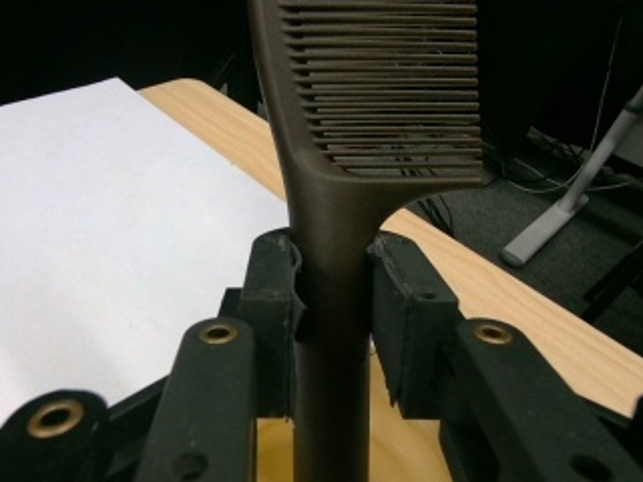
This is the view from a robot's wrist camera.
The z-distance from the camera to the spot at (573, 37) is 1205 millimetres.
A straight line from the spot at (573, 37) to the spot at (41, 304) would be 1401 millimetres long.
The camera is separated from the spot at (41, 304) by 250 millimetres.
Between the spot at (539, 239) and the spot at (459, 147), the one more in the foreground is the spot at (459, 147).
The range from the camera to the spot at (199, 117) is 458 millimetres.
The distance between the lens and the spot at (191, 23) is 1210 millimetres.
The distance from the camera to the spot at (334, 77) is 81 millimetres.
